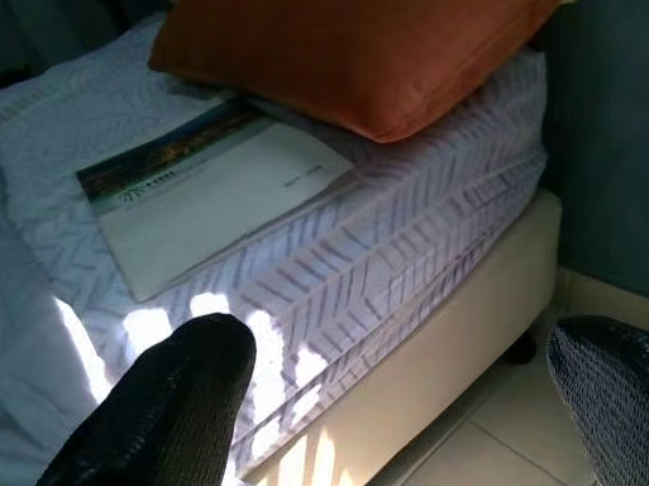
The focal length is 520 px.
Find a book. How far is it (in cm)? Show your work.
Location: (175, 199)
Edge pixels: (105, 239), (313, 138)
Span in the image = sqrt((313 - 105)**2 + (239 - 138)**2) = 231 px
Real span ~ 20.6 cm
Depth = focal length * real span / span in the image = 520 * 20.6 / 231 = 46.4 cm
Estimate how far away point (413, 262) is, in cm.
50.2
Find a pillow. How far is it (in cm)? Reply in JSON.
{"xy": [377, 68], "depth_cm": 38.3}
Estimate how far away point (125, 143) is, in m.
0.60
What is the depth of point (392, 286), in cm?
49.3
